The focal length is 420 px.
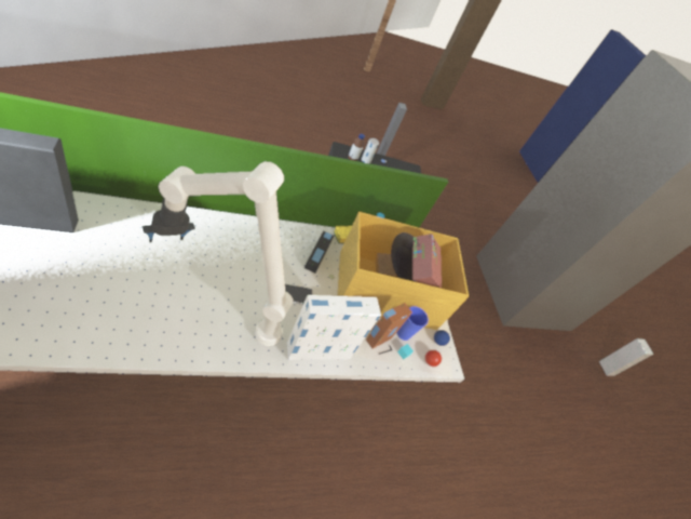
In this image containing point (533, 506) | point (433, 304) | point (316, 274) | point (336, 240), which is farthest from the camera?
point (533, 506)

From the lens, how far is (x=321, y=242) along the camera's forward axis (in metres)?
1.567

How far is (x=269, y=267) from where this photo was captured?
105.5cm

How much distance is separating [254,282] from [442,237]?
0.682m

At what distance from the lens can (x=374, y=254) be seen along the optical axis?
1617 millimetres

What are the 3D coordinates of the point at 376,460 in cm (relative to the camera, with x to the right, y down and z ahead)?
(13.5, 87.8, 185.9)

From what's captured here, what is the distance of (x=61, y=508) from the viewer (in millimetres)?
1430

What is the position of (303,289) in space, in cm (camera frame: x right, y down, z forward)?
(-14.2, 10.1, 145.0)

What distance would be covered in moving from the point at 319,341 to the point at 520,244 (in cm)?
177.1

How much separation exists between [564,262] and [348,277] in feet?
4.609

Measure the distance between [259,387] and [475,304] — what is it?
1.448 metres

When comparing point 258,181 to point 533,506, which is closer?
point 258,181

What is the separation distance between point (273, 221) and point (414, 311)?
0.665 metres

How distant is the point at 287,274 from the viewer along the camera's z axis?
4.853 ft

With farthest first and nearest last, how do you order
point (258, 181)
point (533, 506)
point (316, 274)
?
point (533, 506) > point (316, 274) > point (258, 181)

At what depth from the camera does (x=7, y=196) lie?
1181 mm

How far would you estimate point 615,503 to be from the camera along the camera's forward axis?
209.1 cm

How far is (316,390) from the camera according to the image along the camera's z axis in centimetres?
197.4

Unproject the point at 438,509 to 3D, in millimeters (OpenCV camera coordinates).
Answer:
(398, 1066, 1810)

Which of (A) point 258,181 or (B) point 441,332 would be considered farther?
(B) point 441,332

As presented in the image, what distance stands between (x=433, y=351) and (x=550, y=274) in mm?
1239

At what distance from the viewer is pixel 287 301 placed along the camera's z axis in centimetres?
118.1
